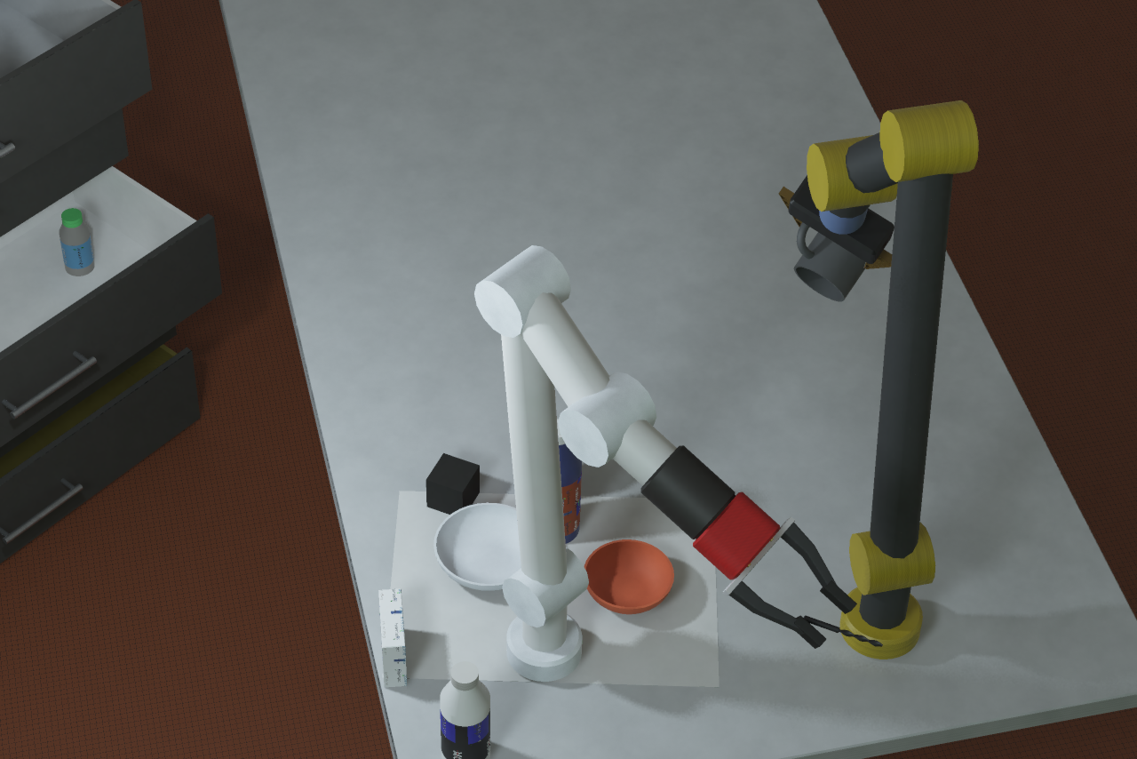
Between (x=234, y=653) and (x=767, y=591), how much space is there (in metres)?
1.02

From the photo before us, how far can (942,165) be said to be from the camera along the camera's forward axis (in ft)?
7.94

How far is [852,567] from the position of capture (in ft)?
9.18

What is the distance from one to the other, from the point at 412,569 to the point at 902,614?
0.58 meters

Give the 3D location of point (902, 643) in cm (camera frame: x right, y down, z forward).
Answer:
(38.6, 30.5, 281.7)

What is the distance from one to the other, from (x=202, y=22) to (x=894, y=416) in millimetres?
2427

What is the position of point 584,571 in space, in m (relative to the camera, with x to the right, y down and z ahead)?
(0.018, 0.216, 2.736)

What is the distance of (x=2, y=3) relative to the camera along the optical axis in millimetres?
3600

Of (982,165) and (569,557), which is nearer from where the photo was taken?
(569,557)

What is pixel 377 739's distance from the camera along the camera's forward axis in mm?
3501

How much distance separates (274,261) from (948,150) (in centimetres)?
200.4

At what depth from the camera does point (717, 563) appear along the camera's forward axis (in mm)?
2379

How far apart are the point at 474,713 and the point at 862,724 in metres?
0.46

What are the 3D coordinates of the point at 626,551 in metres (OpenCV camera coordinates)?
(0.070, 0.206, 2.916)

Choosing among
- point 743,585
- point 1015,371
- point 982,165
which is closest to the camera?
point 743,585

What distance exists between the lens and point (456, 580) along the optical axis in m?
2.87

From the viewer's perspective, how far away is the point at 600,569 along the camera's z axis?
9.533 feet

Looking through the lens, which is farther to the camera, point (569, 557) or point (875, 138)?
point (569, 557)

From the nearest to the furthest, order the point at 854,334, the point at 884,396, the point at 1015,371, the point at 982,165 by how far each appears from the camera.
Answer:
the point at 884,396 < the point at 854,334 < the point at 1015,371 < the point at 982,165

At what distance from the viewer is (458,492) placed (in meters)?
2.94

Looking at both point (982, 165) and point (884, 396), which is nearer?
point (884, 396)

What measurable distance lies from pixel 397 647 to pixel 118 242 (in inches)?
47.94

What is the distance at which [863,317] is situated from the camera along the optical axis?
3242 mm
